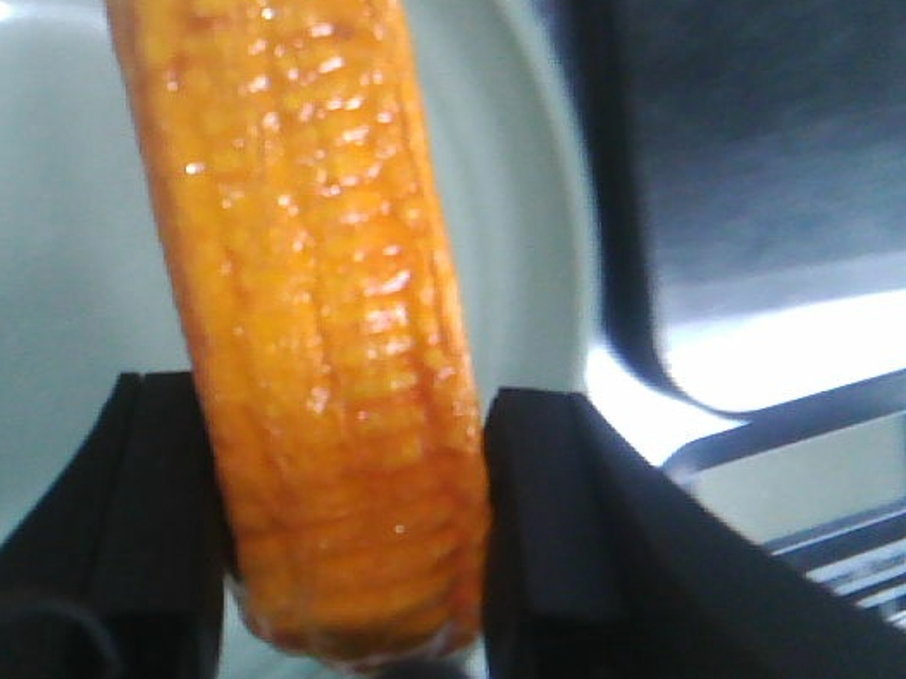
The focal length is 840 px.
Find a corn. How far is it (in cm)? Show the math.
Position in the image: (260, 33)
Opposite edges: (173, 285), (443, 227)
Size in pixels = √((443 − 173)² + (285 − 227)²) = 276 px
Actual size ≈ 3.0 cm
Distance from the camera = focal length × actual size / size in pixels = 840 × 3.0 / 276 = 9.1 cm
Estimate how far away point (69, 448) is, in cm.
16.0
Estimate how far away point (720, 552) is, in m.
0.077
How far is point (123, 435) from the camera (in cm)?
9.6
